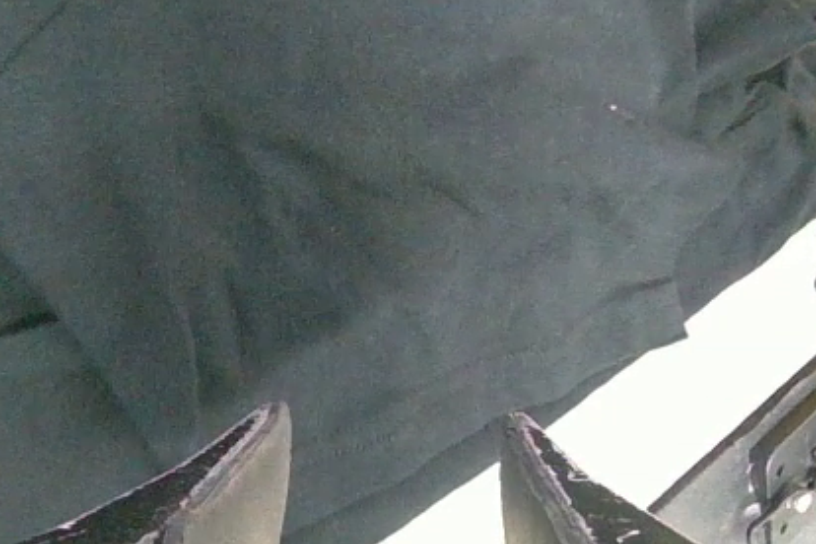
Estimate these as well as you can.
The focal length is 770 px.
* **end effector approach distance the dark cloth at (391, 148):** 9.0 cm.
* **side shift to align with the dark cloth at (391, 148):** Left by 0.4 cm.
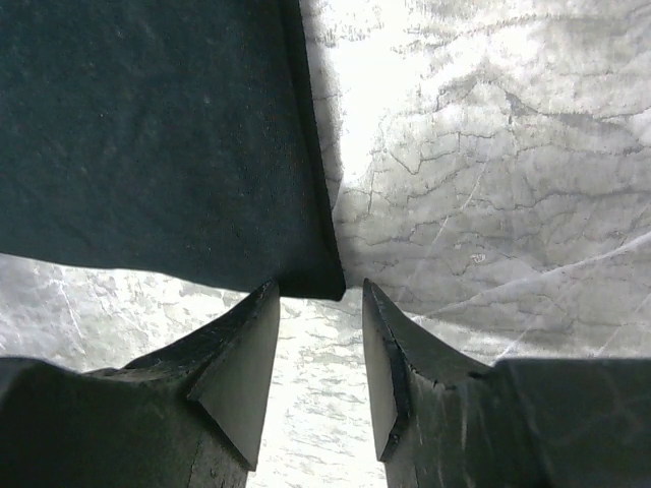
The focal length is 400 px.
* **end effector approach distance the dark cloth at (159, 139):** 3.5 cm.
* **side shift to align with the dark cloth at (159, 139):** Left by 5.6 cm.
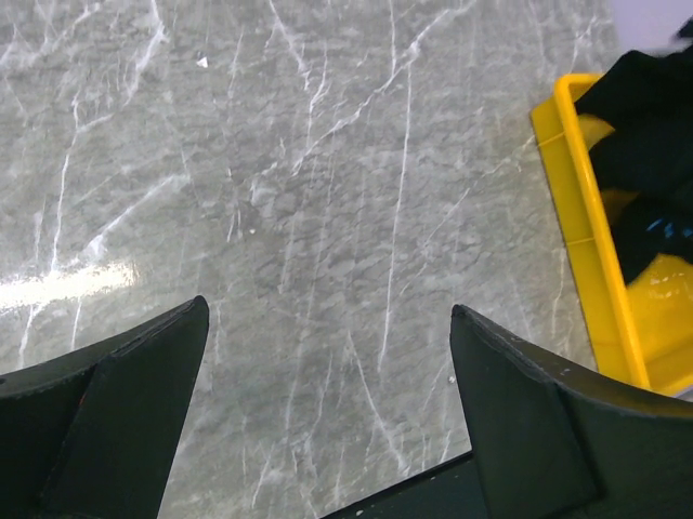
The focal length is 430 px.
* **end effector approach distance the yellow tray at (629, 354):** 13.3 cm.
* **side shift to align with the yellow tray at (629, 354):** Right by 31.0 cm.
